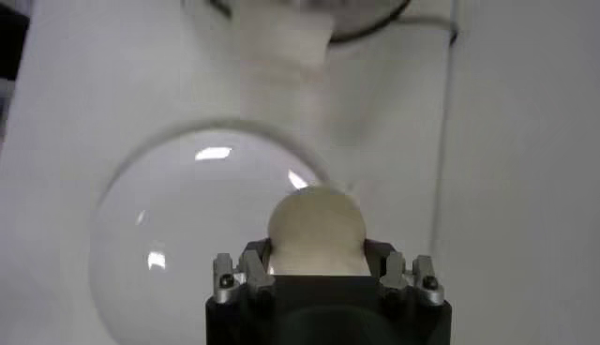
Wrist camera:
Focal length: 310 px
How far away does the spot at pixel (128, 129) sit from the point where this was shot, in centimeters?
about 40.8 centimeters
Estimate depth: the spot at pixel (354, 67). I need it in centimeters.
about 49.3 centimeters
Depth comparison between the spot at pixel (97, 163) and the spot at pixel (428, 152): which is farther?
the spot at pixel (428, 152)
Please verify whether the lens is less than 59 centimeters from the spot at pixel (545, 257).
yep
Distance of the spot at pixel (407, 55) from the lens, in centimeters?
about 51.8 centimeters
